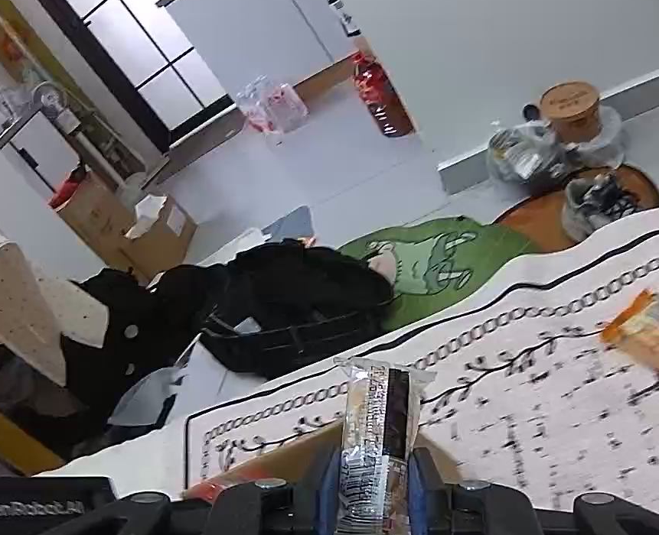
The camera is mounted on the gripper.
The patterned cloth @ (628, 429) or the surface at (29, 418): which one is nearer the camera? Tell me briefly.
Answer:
Should be the patterned cloth @ (628, 429).
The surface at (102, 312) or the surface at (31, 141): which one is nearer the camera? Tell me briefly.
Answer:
Should be the surface at (102, 312).
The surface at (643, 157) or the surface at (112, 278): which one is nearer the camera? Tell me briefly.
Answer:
Should be the surface at (643, 157).
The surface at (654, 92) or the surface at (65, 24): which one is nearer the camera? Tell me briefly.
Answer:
Should be the surface at (654, 92).
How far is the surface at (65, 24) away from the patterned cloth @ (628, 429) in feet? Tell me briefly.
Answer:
Close to 10.4 ft.
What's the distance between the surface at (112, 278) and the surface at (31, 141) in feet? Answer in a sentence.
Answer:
It's about 4.8 ft.
